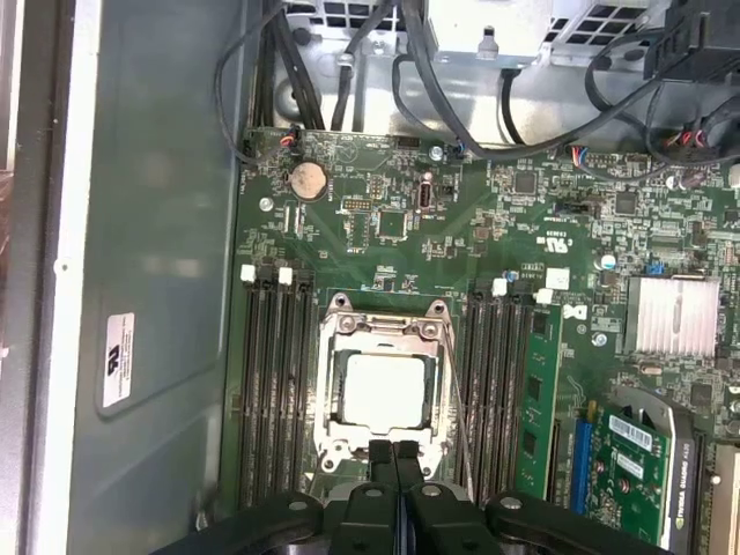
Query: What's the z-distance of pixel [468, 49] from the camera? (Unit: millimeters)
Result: 179mm
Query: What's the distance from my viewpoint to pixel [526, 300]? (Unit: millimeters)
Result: 254mm
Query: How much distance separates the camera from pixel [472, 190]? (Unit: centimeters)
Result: 26.0cm
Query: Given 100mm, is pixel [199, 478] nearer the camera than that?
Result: Nope
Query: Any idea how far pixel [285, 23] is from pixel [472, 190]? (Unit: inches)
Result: 5.6in
